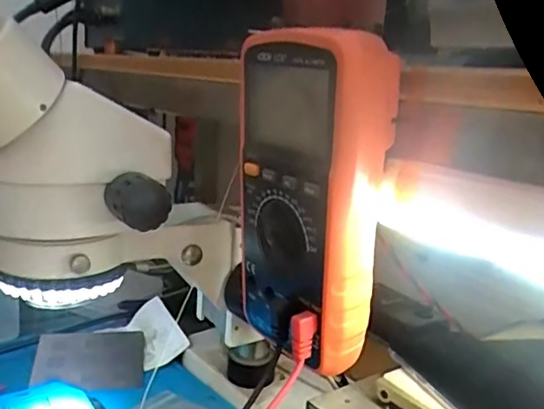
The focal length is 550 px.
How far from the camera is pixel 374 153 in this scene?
0.268 m

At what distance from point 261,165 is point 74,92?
0.117m

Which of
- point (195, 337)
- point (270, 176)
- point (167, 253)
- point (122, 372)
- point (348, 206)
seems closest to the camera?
point (348, 206)

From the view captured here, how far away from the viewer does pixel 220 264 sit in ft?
1.391

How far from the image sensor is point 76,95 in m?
0.319

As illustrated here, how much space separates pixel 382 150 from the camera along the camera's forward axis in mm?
273

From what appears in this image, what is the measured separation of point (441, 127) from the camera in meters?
0.284

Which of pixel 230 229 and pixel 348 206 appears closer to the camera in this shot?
pixel 348 206

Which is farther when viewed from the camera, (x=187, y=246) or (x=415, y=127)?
(x=187, y=246)

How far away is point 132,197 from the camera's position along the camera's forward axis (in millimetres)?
335

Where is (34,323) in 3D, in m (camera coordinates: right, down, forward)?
(-0.279, 0.139, 0.642)

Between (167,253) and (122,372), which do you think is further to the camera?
(122,372)

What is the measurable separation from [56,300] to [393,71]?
0.257m

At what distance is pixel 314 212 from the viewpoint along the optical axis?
280mm

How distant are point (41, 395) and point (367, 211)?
0.337m

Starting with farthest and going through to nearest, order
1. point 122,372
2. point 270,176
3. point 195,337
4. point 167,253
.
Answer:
point 195,337, point 122,372, point 167,253, point 270,176

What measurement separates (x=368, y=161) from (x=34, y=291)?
0.764 ft

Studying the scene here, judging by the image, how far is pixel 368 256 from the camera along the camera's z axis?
0.289m

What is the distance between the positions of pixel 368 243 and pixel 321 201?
0.038 metres

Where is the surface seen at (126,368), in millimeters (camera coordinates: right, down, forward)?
(-142, 159, 533)

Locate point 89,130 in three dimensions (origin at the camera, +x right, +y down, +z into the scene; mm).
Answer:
(-112, -46, 337)

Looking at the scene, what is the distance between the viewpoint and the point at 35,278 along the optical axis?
0.351 metres

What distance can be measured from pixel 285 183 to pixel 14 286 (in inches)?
7.73
